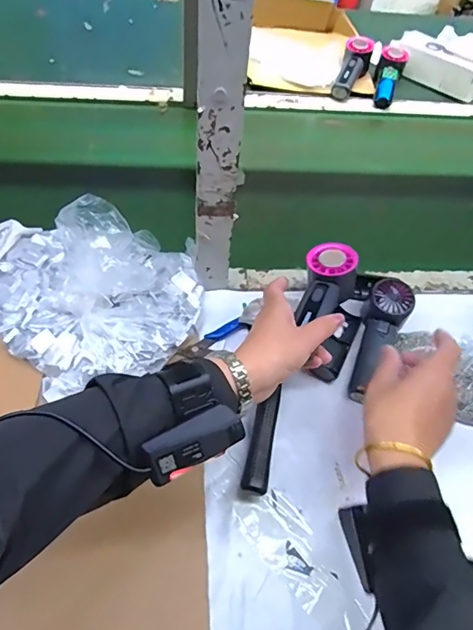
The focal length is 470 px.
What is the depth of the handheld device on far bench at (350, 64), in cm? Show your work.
Opposite edges: (363, 36), (342, 101)
True size ≈ 13.8 cm
Apparent size = √((363 - 342)² + (101 - 36)²) = 68 px
Depth = focal length × true size / apparent size = 470 × 13.8 / 68 = 95.4 cm
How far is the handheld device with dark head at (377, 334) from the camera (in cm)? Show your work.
Opposite edges: (410, 287), (349, 397)
True size ≈ 15.2 cm
Apparent size = √((410 - 349)² + (397 - 287)²) = 126 px
Depth = focal length × true size / apparent size = 470 × 15.2 / 126 = 56.7 cm
